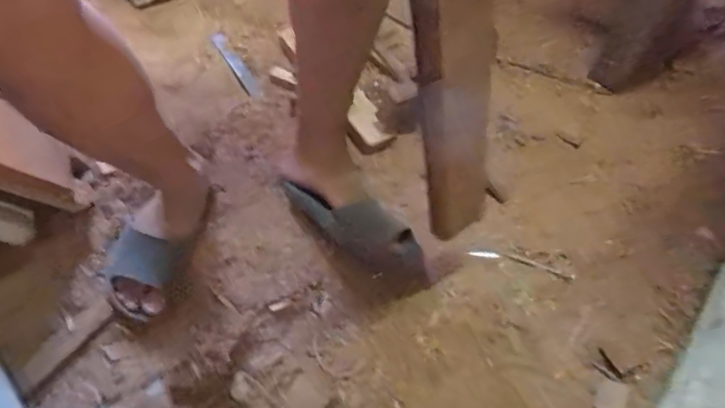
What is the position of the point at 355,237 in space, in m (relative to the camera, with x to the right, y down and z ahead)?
(-0.013, 0.053, 0.749)

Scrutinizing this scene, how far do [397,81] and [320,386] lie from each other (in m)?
0.611

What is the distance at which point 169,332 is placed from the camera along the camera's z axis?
2.195 feet

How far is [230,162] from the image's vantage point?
0.820m

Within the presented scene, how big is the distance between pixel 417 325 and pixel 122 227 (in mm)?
491

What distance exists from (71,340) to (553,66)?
0.963 metres

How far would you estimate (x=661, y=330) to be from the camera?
69.0 cm

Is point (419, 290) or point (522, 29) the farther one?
point (522, 29)

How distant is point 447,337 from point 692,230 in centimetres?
42.7

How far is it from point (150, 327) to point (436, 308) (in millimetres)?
421

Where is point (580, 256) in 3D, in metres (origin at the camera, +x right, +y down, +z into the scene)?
(0.340, 0.084, 0.753)

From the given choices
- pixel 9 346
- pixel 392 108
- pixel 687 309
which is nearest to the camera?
pixel 9 346

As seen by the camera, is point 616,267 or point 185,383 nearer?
point 185,383

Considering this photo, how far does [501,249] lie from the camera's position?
743mm

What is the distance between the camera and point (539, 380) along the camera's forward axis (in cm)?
65.8

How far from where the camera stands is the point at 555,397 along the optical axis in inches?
25.49

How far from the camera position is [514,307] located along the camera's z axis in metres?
0.704

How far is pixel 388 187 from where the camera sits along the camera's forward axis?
0.818 meters

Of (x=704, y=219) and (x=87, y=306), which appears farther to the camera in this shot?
(x=704, y=219)

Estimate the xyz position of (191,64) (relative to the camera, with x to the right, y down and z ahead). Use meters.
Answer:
(-0.335, -0.272, 0.912)

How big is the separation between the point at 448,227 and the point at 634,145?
18.42 inches

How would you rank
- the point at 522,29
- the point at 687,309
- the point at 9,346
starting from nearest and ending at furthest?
the point at 9,346, the point at 687,309, the point at 522,29

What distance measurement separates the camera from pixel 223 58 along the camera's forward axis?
920 millimetres
